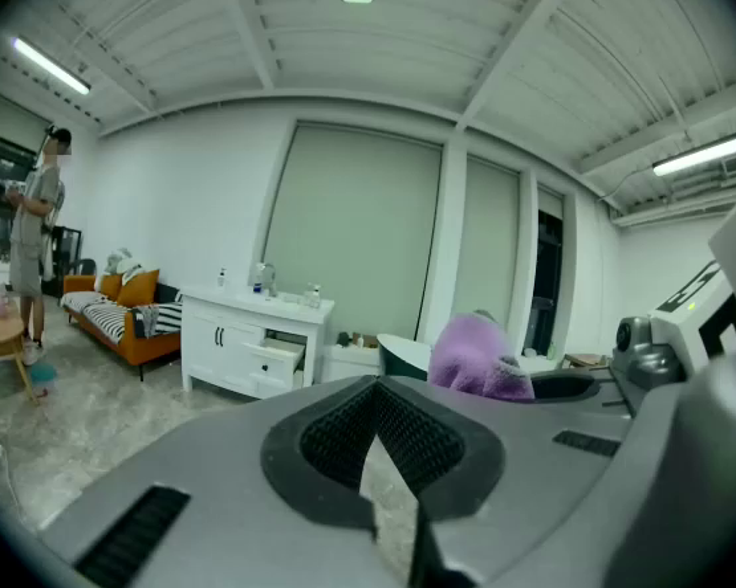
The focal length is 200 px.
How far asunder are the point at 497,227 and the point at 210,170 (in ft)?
9.937

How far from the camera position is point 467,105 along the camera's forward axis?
1341 mm

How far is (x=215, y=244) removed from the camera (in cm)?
153.3

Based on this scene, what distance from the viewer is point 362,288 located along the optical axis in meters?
1.818

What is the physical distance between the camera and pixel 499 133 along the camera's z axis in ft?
4.744

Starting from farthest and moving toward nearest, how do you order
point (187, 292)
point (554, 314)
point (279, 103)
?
point (554, 314) > point (279, 103) > point (187, 292)

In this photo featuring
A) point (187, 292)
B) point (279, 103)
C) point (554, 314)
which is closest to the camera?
point (187, 292)

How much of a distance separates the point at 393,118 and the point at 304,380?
2365mm

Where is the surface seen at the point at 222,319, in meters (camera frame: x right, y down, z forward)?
(-0.929, 0.177, 1.126)

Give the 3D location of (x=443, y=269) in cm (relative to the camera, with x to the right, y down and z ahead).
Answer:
(66.3, -21.1, 167.7)

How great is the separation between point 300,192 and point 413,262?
1.266 m

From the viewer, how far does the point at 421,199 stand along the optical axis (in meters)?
1.788

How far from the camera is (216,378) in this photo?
1.152m

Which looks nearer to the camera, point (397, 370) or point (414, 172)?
point (397, 370)

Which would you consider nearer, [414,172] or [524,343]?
[414,172]

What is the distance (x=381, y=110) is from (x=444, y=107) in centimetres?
62.4

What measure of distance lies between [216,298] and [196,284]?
808 mm

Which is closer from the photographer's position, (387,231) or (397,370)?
(397,370)

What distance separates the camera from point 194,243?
59.72 inches

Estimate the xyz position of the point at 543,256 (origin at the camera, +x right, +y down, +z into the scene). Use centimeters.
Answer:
(220.1, -44.2, 199.9)

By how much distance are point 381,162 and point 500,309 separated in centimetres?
197.1

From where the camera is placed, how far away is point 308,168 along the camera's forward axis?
1695 mm

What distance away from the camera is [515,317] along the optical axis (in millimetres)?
1824
